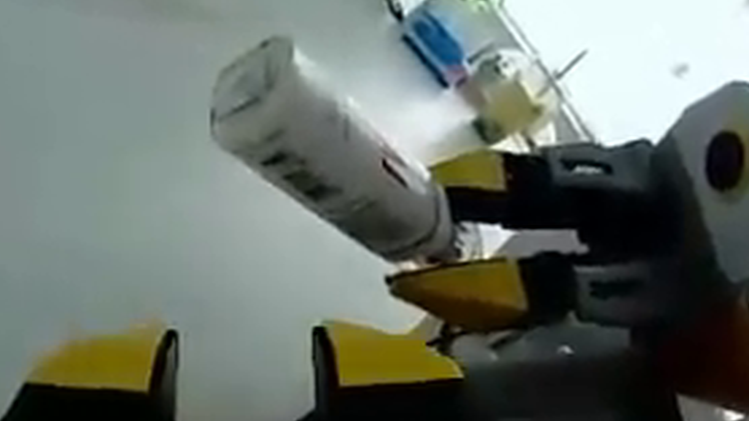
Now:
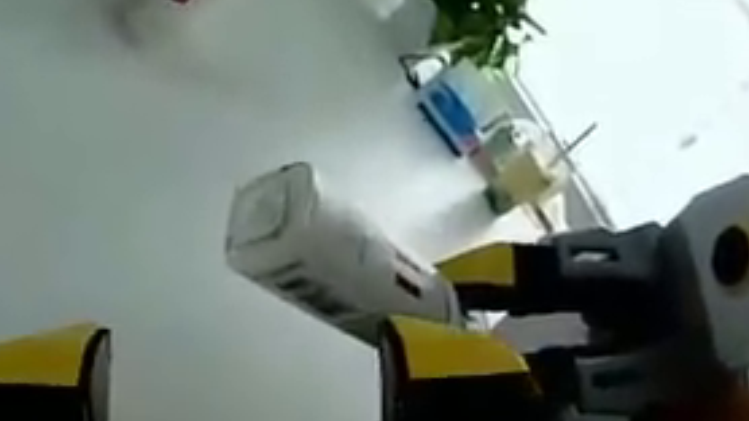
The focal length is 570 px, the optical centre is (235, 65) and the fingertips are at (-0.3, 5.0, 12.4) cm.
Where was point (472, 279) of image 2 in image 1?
[463, 183]
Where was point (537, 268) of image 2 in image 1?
[528, 177]
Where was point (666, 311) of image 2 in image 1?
[664, 227]
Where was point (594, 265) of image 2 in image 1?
[587, 178]
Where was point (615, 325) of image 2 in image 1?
[611, 240]
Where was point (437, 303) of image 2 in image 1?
[426, 203]
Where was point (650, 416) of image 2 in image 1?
[652, 330]
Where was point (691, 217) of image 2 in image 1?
[682, 129]
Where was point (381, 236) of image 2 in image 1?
[366, 123]
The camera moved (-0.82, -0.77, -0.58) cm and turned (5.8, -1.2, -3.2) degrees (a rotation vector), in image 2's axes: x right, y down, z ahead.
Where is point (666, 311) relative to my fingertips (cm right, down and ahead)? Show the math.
In image 1: (664, 227)
Lens distortion: too large to triangulate
Estimated depth ~ 16.7 cm
Right of the camera ~ 17.7 cm
Down from the camera ~ 10.1 cm
From the fingertips = (right, down, depth) - fingertips = (17.7, 10.1, 16.7) - (-0.3, 5.0, 12.4) = (18.0, 5.1, 4.3) cm
If I closed now, would that point be between the fingertips? no
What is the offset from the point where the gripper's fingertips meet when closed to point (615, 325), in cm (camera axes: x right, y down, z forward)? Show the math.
In image 1: (611, 240)
Lens distortion: too large to triangulate
Estimated depth ~ 18.5 cm
Right of the camera ~ 16.3 cm
Down from the camera ~ 11.1 cm
From the fingertips = (right, down, depth) - fingertips = (16.3, 11.1, 18.5) - (-0.3, 5.0, 12.4) = (16.6, 6.1, 6.1) cm
If I closed now, would that point be between the fingertips? no
